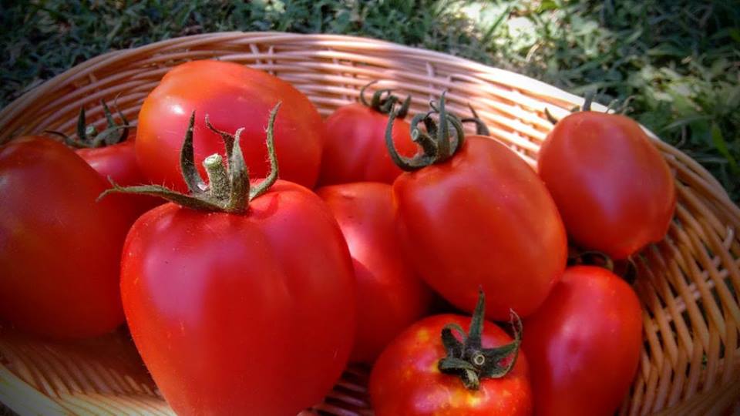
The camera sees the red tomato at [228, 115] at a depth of 0.326 meters.
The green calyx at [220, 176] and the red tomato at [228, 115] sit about 0.056 meters from each other.
